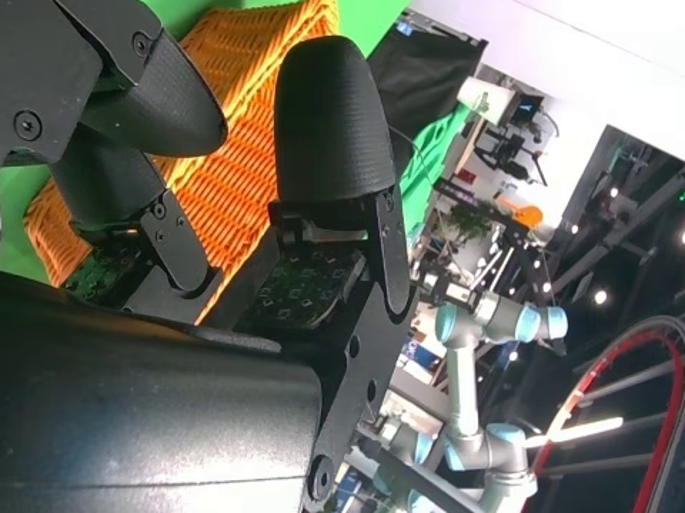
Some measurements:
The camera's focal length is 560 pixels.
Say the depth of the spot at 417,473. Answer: 0.920m
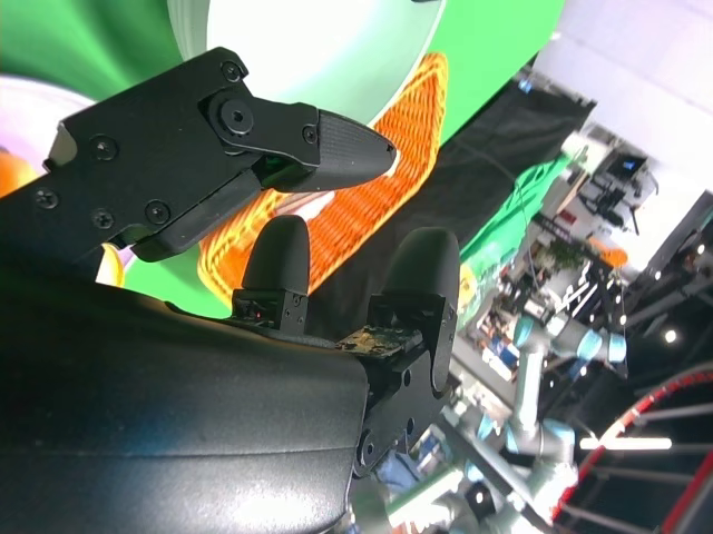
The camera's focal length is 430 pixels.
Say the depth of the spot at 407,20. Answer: 0.322m
